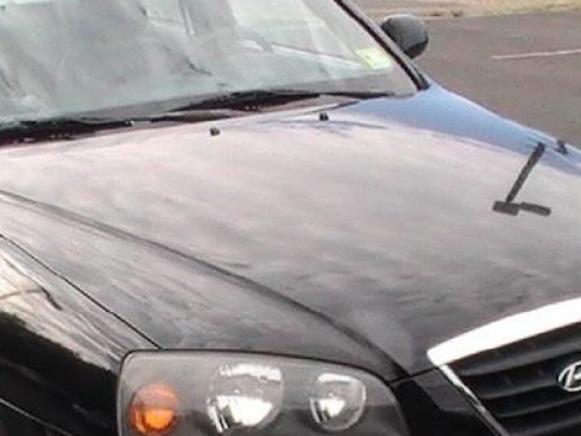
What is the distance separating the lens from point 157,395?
8.07 feet

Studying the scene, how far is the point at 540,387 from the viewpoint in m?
2.58

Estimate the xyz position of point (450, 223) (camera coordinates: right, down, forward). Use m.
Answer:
(0.37, 0.01, 2.97)

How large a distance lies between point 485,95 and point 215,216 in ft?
26.5

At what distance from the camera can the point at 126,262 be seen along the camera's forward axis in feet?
9.06

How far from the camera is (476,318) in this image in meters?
2.59

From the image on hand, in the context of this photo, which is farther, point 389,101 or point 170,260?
point 389,101

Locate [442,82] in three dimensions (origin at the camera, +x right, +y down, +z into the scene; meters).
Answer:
(1.35, -1.20, 11.51)

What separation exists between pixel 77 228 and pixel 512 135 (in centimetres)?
143

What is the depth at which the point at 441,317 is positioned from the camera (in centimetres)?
259

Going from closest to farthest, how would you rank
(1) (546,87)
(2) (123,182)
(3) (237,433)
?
1. (3) (237,433)
2. (2) (123,182)
3. (1) (546,87)

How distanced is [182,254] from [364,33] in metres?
1.88

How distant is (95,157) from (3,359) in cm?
77

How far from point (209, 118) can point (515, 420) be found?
57.0 inches

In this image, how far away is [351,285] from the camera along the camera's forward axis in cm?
267

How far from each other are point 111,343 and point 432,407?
2.11 feet

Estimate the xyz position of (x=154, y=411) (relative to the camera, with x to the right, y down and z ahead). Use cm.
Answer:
(-26, 37, 245)

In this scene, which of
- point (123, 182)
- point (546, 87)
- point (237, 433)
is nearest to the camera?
point (237, 433)

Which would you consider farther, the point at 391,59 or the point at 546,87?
the point at 546,87

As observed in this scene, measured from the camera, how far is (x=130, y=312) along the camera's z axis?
2.59 meters

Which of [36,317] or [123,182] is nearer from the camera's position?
[36,317]

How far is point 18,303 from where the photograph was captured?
2.74m

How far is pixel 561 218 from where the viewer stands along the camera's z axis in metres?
3.06
